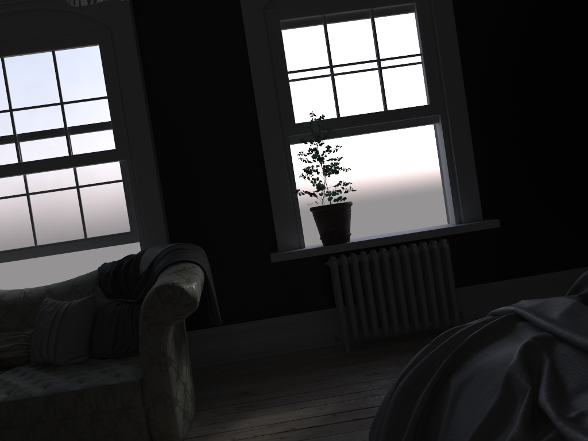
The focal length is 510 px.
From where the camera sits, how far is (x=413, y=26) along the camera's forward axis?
4.51m

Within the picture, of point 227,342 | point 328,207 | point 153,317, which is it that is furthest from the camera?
point 227,342

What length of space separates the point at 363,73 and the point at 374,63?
0.13 meters

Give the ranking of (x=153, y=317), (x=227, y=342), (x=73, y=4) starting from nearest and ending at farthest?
1. (x=73, y=4)
2. (x=153, y=317)
3. (x=227, y=342)

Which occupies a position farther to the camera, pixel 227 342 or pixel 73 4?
pixel 227 342

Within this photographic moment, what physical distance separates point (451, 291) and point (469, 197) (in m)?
0.87

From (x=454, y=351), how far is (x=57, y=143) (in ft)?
12.4

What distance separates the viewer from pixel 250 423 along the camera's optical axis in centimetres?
309

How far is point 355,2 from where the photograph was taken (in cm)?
446

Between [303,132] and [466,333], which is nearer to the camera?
[466,333]

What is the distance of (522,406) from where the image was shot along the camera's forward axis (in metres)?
1.35

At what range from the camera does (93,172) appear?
14.6ft

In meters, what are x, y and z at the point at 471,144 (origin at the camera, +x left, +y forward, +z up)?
(-1.57, 4.51, 0.76)

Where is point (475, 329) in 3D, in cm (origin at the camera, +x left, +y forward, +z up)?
(-72, 203, -40)

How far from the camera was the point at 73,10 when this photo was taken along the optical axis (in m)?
4.29

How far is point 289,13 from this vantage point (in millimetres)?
4423

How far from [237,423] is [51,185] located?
2688 millimetres

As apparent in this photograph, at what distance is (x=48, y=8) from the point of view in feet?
14.2

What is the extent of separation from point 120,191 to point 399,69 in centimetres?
269

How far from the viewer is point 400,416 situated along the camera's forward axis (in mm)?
1978

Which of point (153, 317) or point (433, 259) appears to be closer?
point (153, 317)

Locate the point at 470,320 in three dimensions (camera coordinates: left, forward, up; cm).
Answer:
(-161, 464, -82)

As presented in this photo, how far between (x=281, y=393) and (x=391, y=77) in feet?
9.32
